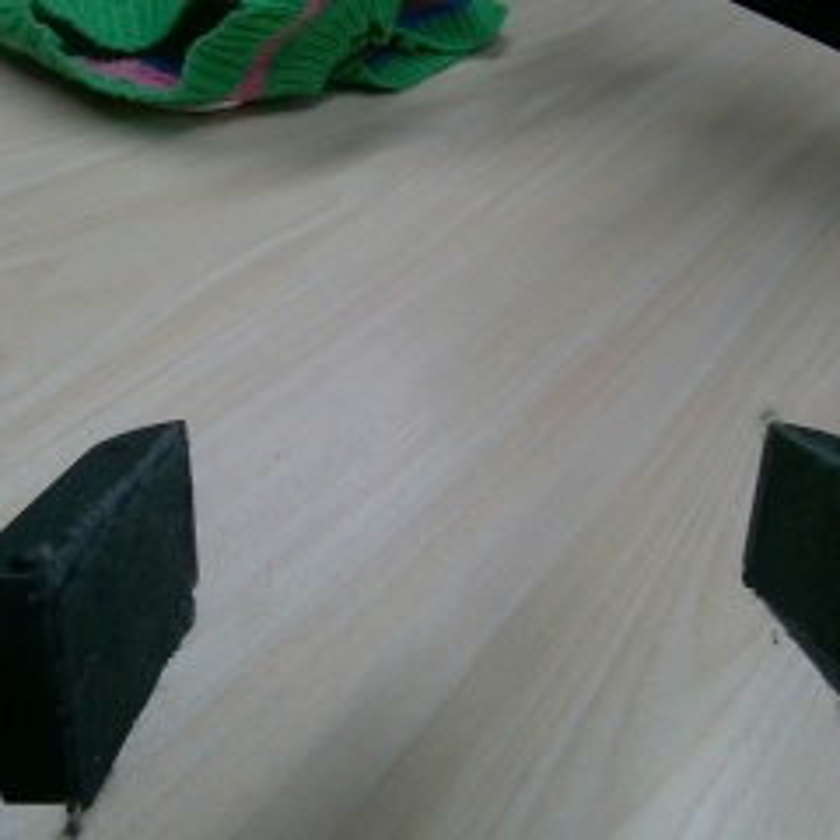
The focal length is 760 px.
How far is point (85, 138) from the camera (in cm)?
24.4
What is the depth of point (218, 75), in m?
0.246
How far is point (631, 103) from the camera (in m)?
0.330
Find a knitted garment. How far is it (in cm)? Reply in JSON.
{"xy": [145, 61], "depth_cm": 26.2}
